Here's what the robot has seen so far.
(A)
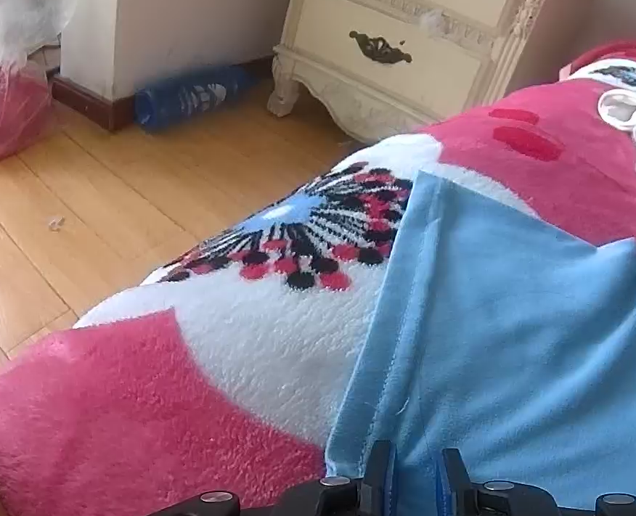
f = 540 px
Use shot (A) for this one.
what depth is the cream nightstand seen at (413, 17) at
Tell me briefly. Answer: I'd say 0.969 meters.
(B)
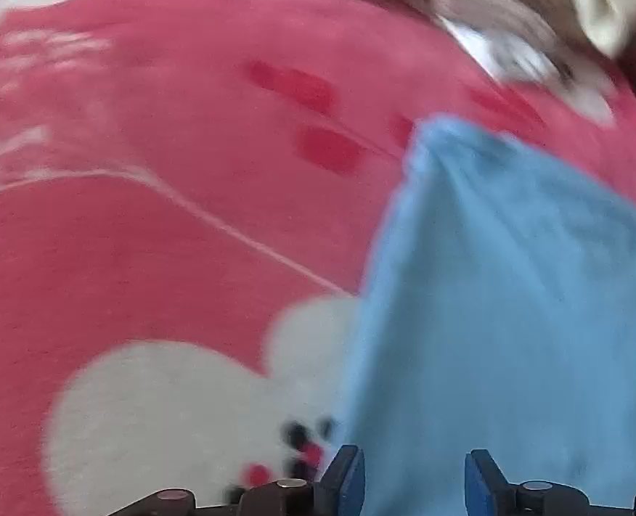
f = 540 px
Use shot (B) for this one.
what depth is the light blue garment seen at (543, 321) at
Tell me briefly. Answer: That's 0.270 meters.
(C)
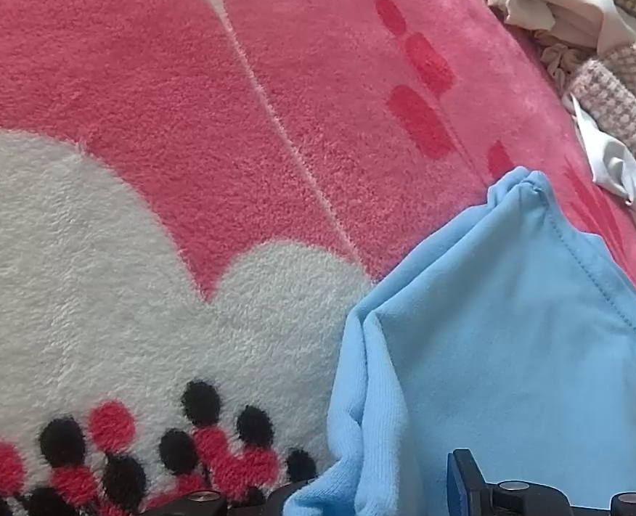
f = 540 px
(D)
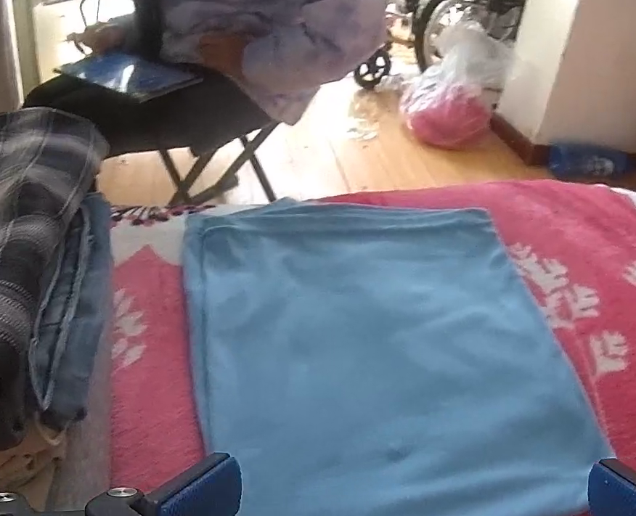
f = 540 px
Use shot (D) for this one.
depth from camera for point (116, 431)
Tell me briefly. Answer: It's 0.289 meters away.
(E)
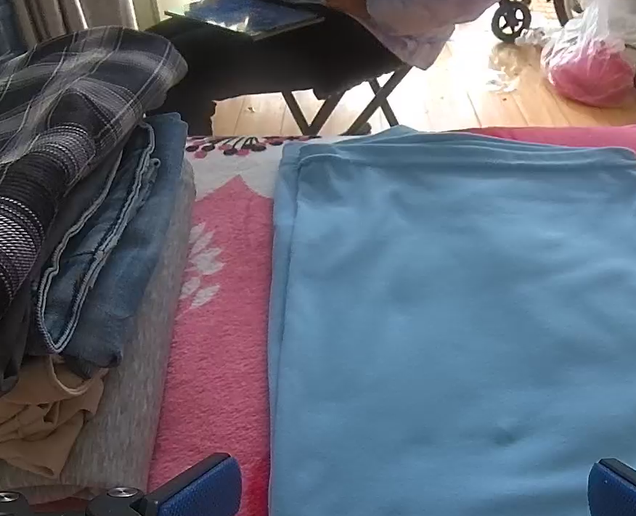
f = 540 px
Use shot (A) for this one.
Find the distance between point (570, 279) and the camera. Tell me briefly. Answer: I'd say 0.216 meters.
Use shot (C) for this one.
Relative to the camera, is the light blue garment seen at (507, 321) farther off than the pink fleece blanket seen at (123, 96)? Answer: Yep
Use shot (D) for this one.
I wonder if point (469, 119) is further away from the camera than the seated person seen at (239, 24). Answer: Yep
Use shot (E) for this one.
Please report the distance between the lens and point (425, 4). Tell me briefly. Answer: Roughly 0.723 meters from the viewpoint.
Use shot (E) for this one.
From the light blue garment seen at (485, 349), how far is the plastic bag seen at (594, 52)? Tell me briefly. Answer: I'd say 1.438 meters.
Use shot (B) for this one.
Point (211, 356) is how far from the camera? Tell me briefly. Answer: That's 0.220 meters.
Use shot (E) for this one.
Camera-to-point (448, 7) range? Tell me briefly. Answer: Its depth is about 0.709 meters.
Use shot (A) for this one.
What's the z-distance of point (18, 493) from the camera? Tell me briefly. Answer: Looks like 0.131 meters.
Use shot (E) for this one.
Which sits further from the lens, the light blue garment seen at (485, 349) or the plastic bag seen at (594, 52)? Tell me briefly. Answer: Probably the plastic bag.
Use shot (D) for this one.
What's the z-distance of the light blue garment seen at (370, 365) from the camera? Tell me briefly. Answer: Roughly 0.329 meters from the viewpoint.
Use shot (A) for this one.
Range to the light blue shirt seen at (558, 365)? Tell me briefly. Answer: It's roughly 0.178 meters from the lens.
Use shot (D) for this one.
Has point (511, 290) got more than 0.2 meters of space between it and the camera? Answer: Yep
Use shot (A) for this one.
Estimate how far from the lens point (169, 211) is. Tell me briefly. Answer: 0.990 meters or so.
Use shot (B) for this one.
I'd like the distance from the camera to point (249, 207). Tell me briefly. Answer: Depth: 0.284 meters.
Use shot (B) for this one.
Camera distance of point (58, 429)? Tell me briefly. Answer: It's about 0.181 meters away.
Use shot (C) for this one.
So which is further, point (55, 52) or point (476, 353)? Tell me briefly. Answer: Point (476, 353).
